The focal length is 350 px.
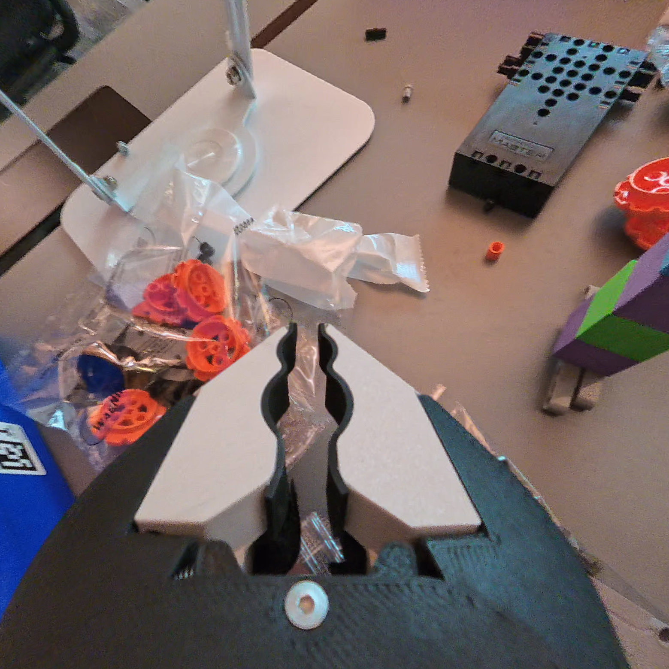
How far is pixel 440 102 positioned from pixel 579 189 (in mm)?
113

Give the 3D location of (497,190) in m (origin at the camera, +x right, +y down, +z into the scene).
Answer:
(0.094, -0.082, 0.219)

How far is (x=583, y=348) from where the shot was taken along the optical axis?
0.533 feet

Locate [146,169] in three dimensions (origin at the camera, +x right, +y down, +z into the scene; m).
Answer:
(-0.153, -0.131, 0.281)

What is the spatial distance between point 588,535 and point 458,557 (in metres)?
0.14

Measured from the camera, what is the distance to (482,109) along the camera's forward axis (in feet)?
0.85

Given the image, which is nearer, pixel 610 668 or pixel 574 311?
pixel 610 668

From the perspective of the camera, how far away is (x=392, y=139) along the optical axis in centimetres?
26.1

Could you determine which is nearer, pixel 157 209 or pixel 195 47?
pixel 157 209

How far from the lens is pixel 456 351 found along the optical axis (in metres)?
0.20

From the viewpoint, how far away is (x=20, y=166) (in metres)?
0.32

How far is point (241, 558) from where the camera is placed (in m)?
0.07

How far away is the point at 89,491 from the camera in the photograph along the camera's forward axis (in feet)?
0.21

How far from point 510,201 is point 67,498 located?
1.023 feet

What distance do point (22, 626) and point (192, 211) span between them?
207 mm

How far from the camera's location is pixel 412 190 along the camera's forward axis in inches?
9.50

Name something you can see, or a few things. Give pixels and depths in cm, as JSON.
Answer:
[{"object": "crumpled white wrapper", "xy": [316, 256], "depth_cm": 18.0}, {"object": "black perforated box", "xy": [543, 122], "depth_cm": 21.5}]
